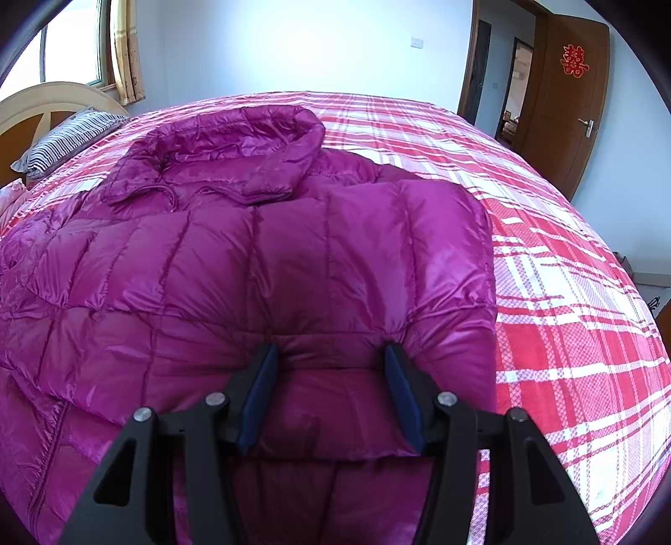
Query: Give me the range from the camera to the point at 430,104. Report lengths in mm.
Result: It's about 819 mm away.
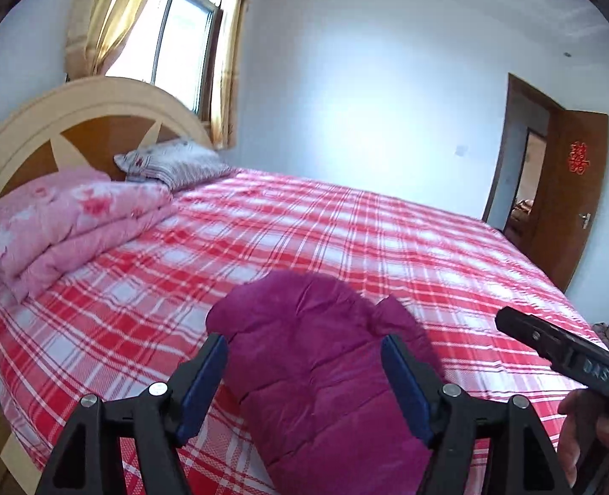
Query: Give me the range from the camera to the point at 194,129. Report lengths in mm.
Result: It's about 1384 mm away.
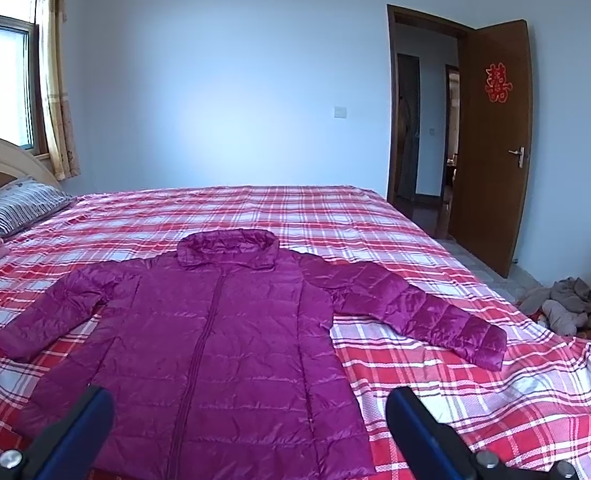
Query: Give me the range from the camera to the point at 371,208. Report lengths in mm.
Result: It's about 1242 mm away.
